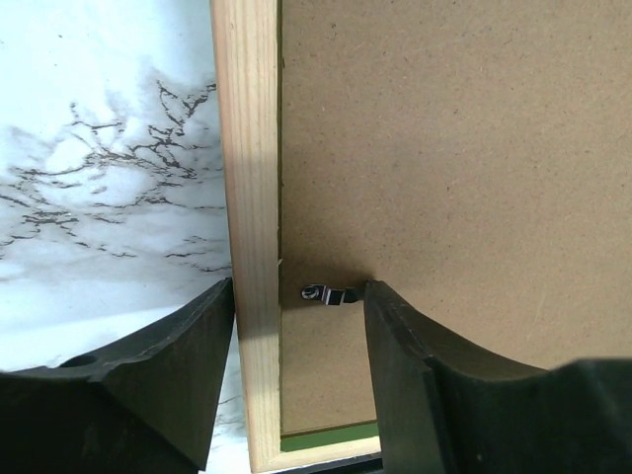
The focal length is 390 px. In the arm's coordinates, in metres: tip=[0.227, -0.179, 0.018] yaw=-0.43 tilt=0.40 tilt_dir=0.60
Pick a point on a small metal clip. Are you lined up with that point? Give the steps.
Small metal clip: pixel (332, 296)
Where the gripper would land: (298, 278)
Offset right in the picture ≈ 0.014 m
Offset up in the picture ≈ -0.011 m
Picture right, in the arm's axes = (cos(yaw), sin(yaw)) = (cos(-0.43), sin(-0.43)) = (0.909, -0.417)
Picture up, in the arm's axes = (-sin(yaw), cos(yaw)) = (0.417, 0.909)
Move = offset right × picture right + offset up × picture up = 0.014 × (0.909, -0.417) + (-0.011) × (0.417, 0.909) = (0.008, -0.016) m
Goal = tip + move = (0.227, -0.179) + (0.008, -0.016) = (0.235, -0.195) m
Distance to move = √(0.008² + (-0.016)²) = 0.018 m
Lined up (within 0.02 m)? 0.018 < 0.02, so yes
